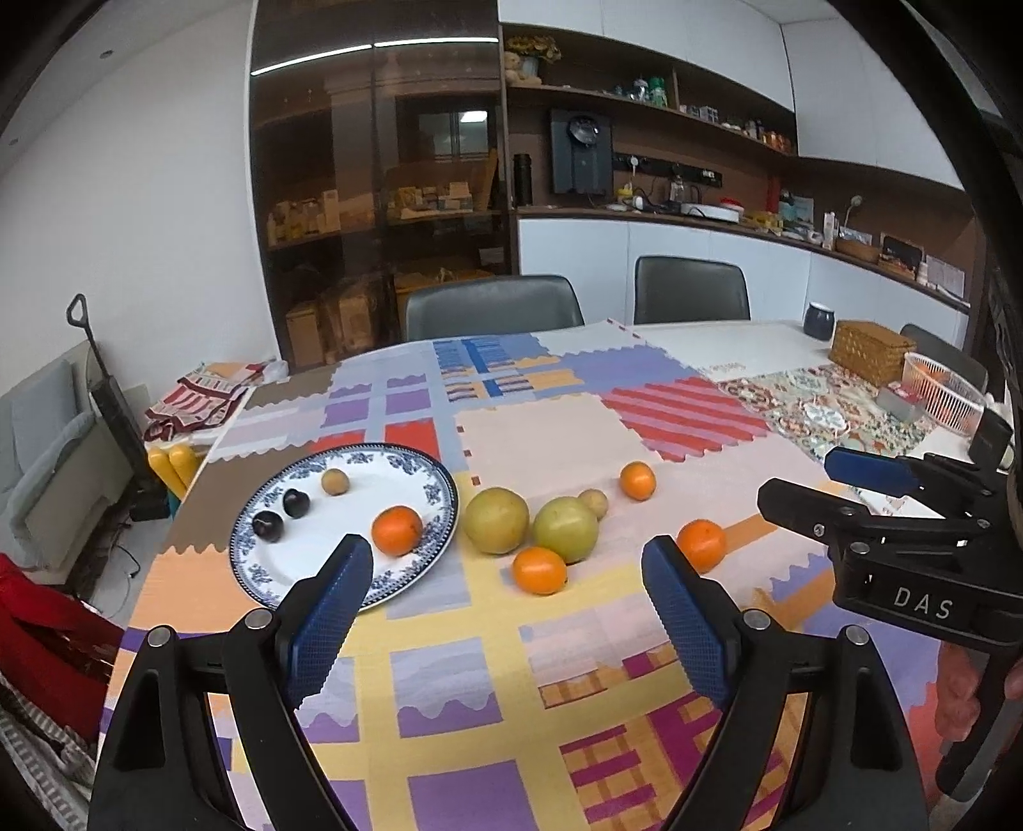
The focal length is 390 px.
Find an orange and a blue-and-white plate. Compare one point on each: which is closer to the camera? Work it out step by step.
Orange: pixel (396, 532), depth ≈ 27.6 cm
Blue-and-white plate: pixel (385, 474), depth ≈ 37.9 cm
Compare the depths: 27.6 < 37.9
Closer: orange
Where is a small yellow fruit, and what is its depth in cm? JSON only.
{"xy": [598, 497], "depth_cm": 31.1}
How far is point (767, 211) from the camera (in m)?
1.643
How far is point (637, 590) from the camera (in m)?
0.255
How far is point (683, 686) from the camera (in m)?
0.187
